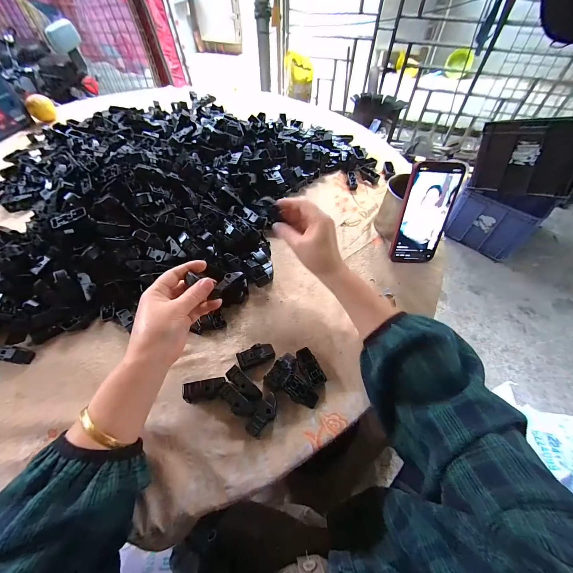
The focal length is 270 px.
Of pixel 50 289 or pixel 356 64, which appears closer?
pixel 50 289

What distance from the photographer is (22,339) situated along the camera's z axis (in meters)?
0.361

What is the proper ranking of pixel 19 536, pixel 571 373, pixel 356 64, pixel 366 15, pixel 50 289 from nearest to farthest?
pixel 19 536, pixel 50 289, pixel 571 373, pixel 366 15, pixel 356 64

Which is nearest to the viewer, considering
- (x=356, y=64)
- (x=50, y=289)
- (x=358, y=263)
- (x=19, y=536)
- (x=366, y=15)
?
(x=19, y=536)

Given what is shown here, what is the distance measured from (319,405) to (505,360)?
140.8cm

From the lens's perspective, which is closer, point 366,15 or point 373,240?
point 373,240

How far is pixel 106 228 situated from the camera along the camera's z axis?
39.7cm

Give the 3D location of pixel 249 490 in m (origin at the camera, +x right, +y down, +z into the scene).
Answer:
(-0.039, 0.211, 0.280)

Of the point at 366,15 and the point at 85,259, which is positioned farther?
the point at 366,15

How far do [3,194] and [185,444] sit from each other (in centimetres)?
63.8

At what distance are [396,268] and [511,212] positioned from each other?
1485 mm

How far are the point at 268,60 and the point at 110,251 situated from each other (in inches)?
99.52

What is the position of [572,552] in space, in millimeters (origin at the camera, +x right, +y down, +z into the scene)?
(181, 168, 171)

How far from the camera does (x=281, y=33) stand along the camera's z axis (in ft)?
6.806

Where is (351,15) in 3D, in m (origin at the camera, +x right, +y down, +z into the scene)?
(0.496, -2.066, 2.060)

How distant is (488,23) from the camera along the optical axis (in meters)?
1.891

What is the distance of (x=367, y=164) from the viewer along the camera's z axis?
650mm

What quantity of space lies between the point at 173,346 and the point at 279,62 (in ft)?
8.825

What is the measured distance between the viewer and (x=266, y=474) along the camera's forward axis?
286mm

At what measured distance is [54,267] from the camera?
0.383 metres

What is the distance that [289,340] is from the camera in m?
0.382

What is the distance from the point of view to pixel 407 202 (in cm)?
42.6

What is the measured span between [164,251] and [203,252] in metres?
0.058
